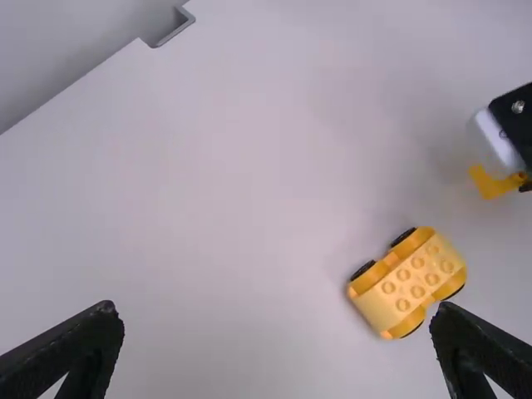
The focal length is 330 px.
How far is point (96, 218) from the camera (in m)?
0.311
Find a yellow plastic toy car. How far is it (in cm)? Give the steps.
Pixel: (421, 272)
Edges: (365, 317), (452, 246)
Size in the image = √((452 - 365)² + (317 - 246)²) = 112 px
Physical size ≈ 9.1 cm
Distance = focal length · physical size / size in the image = 330 · 9.1 / 112 = 26.8 cm
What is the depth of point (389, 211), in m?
0.310
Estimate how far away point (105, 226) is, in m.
0.308
